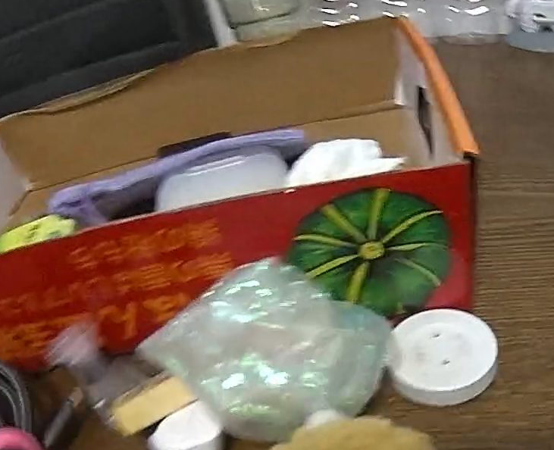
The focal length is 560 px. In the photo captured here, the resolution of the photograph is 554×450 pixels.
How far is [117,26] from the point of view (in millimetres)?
517

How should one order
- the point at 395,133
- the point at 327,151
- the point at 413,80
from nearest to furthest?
the point at 327,151 < the point at 413,80 < the point at 395,133

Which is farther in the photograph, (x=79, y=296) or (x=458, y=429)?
(x=79, y=296)

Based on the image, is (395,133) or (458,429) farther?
(395,133)

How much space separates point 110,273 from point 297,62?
0.234m

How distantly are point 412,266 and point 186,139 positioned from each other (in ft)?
0.877

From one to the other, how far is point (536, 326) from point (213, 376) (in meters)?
0.127

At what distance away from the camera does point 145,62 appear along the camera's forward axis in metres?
0.534

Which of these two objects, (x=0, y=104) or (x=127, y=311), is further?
(x=0, y=104)

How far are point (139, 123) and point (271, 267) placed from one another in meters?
0.276

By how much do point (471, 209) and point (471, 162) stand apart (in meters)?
0.016

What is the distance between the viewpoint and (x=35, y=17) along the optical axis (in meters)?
0.522

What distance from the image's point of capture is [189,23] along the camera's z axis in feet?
1.764

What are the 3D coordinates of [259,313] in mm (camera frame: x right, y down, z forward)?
(-5, 26, 164)

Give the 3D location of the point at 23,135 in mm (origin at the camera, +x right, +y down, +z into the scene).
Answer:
(-207, -81, 427)

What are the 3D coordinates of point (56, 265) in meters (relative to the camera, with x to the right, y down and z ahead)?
(-0.085, 0.013, 0.207)

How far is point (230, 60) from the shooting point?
388mm

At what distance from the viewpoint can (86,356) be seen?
223mm

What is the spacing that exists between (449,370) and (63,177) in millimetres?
368

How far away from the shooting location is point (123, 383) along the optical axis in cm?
22.4

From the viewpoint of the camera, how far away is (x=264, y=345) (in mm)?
159

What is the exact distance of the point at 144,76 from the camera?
0.398 meters

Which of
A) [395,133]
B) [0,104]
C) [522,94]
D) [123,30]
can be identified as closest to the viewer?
[395,133]
